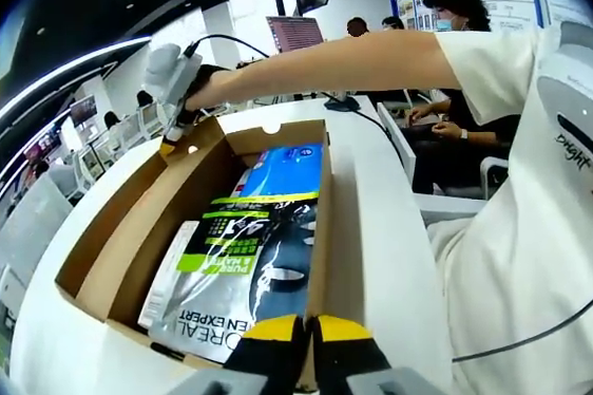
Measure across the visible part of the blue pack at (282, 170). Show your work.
Physical size ~ 8.7 cm
Edge pixels: (250, 173), (321, 167)
Size in the image = sqrt((321 - 250)**2 + (173 - 167)**2) = 71 px
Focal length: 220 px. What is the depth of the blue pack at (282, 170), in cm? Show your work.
Depth = focal length * physical size / size in the image = 220 * 8.7 / 71 = 27.0 cm
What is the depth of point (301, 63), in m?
0.20
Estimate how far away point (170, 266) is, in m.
0.17
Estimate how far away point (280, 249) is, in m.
0.17
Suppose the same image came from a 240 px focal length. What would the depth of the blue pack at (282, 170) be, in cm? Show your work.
Depth = focal length * physical size / size in the image = 240 * 8.7 / 71 = 29.4 cm
